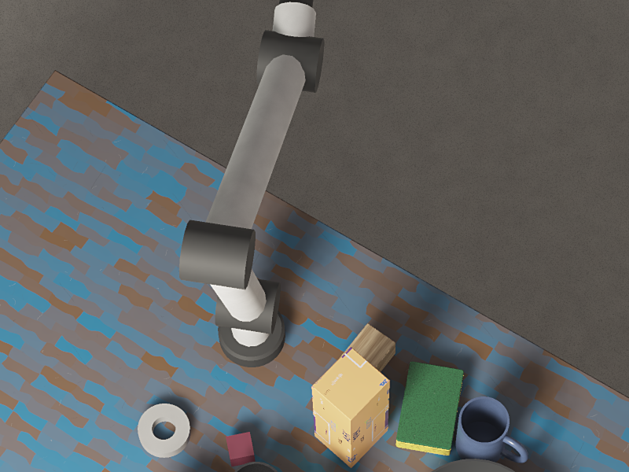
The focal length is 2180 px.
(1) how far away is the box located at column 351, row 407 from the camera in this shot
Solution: roughly 8.9 feet
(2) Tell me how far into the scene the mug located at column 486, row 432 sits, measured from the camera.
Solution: roughly 9.5 feet
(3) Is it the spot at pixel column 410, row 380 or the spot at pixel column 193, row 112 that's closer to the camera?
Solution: the spot at pixel column 410, row 380
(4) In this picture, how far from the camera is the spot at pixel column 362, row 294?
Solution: roughly 9.8 feet
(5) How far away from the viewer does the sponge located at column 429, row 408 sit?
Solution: roughly 9.5 feet
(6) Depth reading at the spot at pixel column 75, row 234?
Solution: roughly 10.0 feet
